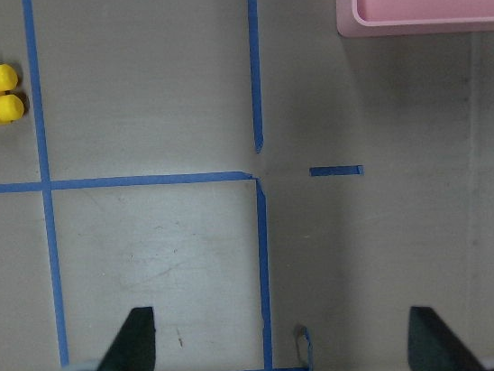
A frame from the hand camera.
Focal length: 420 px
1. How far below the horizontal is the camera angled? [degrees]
80
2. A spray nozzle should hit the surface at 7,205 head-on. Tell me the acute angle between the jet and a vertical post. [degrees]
0
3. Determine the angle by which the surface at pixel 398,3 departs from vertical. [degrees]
89
